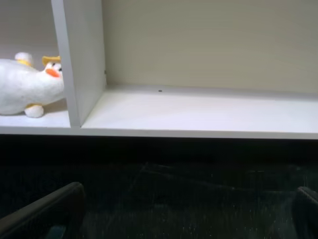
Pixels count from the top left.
The scene depth at the white duck plush at (18, 86) is 11.2 inches.
With respect to the fingers, the white duck plush at (18, 86) is located on the left.
